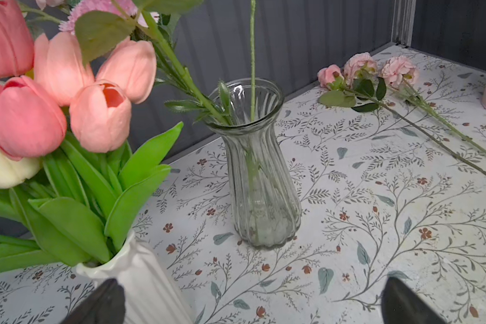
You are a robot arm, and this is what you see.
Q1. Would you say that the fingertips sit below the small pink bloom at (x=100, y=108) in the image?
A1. Yes.

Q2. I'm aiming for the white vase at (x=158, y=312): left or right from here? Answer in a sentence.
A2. With the gripper as reference, the white vase at (x=158, y=312) sits to the left.

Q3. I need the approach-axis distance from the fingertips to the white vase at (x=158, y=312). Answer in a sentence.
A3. Counting only the direction the gripper points, the white vase at (x=158, y=312) is ahead of the jaw tips by 4.6 inches.

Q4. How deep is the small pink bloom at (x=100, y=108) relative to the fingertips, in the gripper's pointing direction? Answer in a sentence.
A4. Depth-wise, along the approach, the small pink bloom at (x=100, y=108) lies in front of the fingers by 3.6 inches.

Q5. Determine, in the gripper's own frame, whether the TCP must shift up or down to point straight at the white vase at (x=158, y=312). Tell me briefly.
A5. The gripper should go down.

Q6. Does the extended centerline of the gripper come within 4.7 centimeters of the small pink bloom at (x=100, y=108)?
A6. No.

